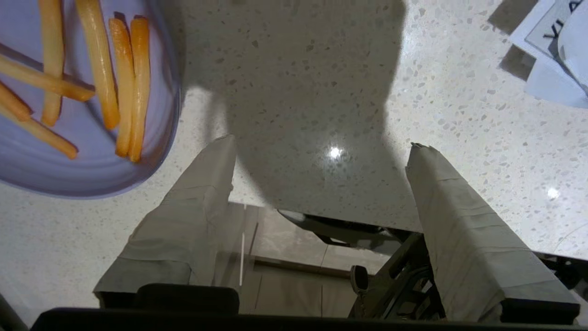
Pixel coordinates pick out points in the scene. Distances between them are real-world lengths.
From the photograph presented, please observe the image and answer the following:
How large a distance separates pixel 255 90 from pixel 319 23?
5.5cm

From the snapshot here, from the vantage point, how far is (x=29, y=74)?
17.7 cm

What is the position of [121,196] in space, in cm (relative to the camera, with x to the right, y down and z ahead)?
(-13.9, 2.5, 23.9)

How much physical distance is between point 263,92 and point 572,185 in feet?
0.71

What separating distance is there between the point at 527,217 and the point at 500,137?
0.261ft

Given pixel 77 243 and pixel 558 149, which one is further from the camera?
pixel 77 243

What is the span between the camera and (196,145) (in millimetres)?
209

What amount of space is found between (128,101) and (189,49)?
0.05 meters

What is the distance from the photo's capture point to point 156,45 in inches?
6.52

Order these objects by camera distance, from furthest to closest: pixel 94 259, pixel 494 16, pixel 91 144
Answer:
pixel 94 259, pixel 91 144, pixel 494 16

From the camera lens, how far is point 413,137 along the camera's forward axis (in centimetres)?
19.2

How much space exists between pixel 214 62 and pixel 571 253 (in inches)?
12.06

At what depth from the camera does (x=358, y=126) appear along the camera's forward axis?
0.629ft

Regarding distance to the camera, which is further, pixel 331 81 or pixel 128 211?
pixel 128 211

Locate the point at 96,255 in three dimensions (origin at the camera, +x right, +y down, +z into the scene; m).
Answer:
(-0.187, 0.085, 0.281)

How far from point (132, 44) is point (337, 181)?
6.08 inches

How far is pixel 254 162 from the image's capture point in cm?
21.5

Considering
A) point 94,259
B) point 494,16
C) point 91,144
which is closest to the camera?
point 494,16

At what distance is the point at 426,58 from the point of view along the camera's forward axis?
0.536 ft

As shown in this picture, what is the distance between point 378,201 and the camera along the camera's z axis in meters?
0.23

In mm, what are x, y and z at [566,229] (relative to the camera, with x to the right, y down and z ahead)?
(207, 49, 223)

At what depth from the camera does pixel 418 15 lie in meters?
0.15
